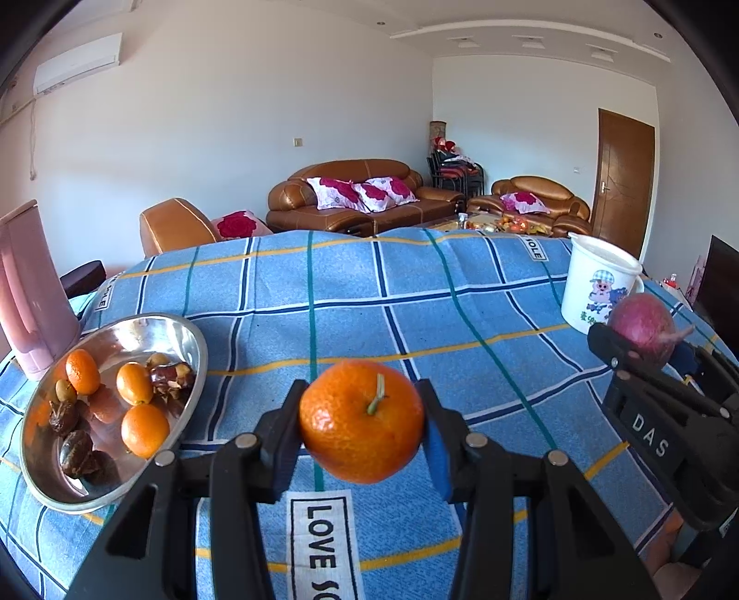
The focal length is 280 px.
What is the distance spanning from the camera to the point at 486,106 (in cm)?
295.5

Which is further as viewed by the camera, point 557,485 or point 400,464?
point 400,464

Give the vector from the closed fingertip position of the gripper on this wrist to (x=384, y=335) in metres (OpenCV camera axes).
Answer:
(0.022, -0.016, 0.138)

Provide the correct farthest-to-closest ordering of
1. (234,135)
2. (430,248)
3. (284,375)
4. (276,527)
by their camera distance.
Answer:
(234,135) → (430,248) → (284,375) → (276,527)

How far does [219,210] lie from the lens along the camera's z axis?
6.981 feet

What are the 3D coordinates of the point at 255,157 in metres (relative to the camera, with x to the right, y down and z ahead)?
(-0.964, -1.446, 2.159)

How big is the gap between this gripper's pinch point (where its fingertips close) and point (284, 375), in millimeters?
114

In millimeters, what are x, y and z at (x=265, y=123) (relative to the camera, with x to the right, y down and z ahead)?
(-887, -1778, 2064)

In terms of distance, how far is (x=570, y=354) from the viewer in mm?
226

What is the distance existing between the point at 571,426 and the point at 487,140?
434.8cm

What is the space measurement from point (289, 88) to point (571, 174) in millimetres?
3539

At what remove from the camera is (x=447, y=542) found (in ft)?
0.35

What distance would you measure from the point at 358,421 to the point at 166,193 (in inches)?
98.02

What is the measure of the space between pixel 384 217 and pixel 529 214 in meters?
1.72

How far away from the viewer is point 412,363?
23.4 centimetres

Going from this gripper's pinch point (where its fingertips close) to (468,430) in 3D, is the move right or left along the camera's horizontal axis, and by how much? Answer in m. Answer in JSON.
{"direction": "right", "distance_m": 0.035}

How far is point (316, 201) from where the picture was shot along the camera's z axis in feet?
7.43

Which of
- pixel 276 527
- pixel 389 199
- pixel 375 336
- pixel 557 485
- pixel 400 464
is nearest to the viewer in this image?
pixel 557 485

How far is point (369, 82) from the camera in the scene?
2600mm

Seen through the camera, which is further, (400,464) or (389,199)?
(389,199)

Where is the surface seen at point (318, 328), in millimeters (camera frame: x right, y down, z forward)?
(-43, 13, 280)

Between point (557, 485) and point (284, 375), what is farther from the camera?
point (284, 375)

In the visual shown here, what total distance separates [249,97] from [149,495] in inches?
112.48

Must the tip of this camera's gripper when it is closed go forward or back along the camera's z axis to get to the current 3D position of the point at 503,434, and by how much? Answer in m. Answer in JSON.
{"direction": "forward", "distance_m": 0.033}

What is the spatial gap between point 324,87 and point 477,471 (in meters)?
3.33

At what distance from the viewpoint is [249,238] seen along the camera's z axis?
13.11 inches

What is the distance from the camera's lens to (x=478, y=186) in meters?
3.48
